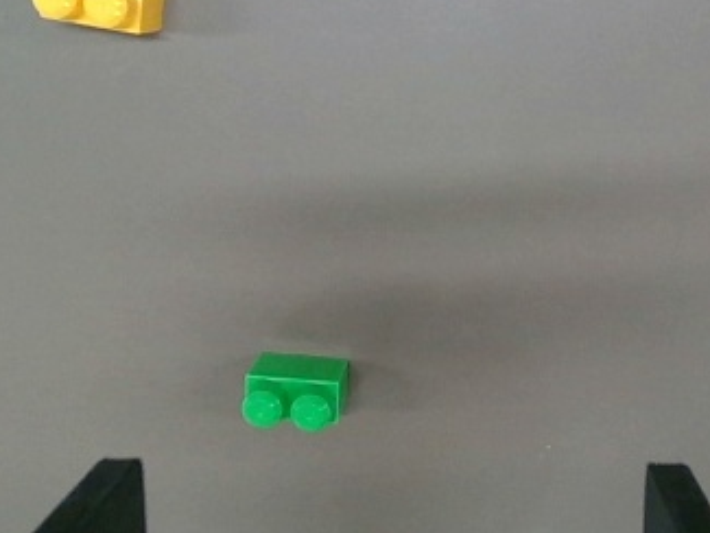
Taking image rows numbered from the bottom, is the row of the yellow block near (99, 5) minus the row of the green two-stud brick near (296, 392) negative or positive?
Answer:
positive
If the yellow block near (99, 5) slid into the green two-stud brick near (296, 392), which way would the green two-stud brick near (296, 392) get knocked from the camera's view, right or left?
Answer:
right
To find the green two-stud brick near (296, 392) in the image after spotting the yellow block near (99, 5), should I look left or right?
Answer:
right
